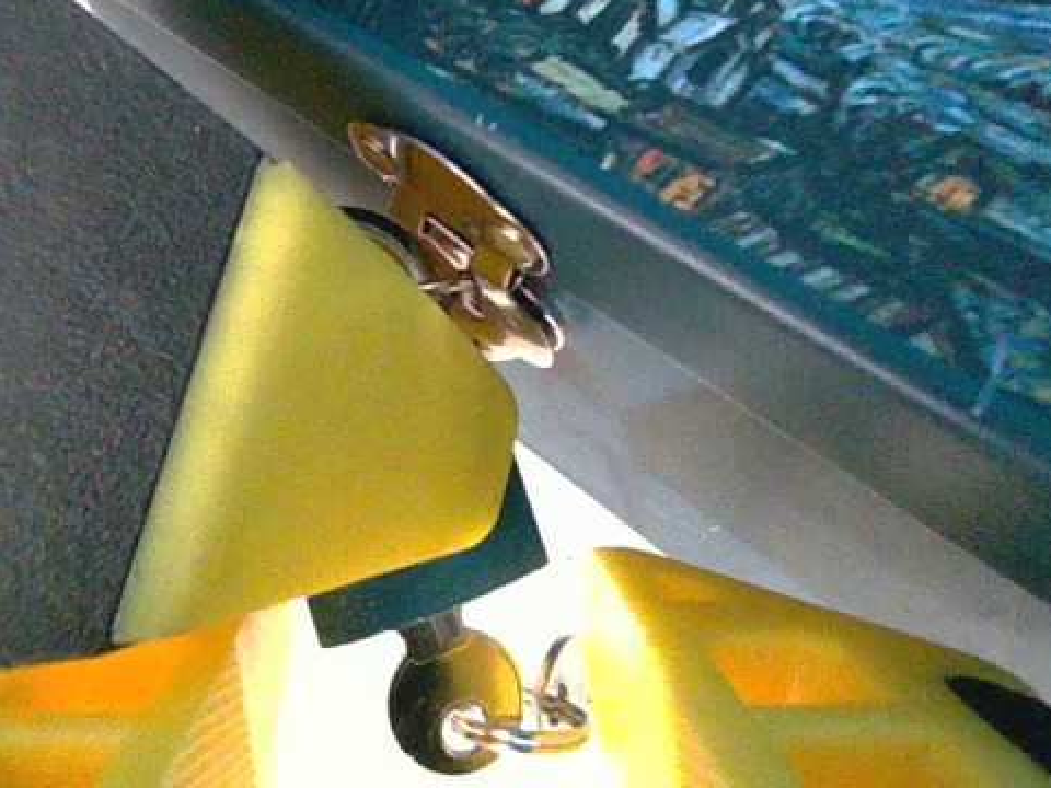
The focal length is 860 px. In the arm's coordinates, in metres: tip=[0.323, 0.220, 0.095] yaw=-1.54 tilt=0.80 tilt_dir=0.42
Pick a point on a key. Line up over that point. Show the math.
Key: at (454, 668)
Spot straight below the gripper: (434, 589)
Offset right in the image ~ 0.003 m
Offset up in the image ~ -0.008 m
Image right, in the arm's axes = (cos(yaw), sin(yaw)) = (cos(-1.54), sin(-1.54)) = (0.031, -1.000)
Image up, in the arm's axes = (-sin(yaw), cos(yaw)) = (1.000, 0.031)
Move = offset right * image right + offset up * image up = 0.003 * (0.031, -1.000) + (-0.008) * (1.000, 0.031) = (-0.008, -0.003) m
Goal = tip + move = (0.323, 0.220) + (-0.008, -0.003) = (0.315, 0.217) m
Length of the move = sqrt((-0.008)**2 + (-0.003)**2) = 0.009 m
Lined up to begin with (within 0.02 m)? 0.009 < 0.02, so yes
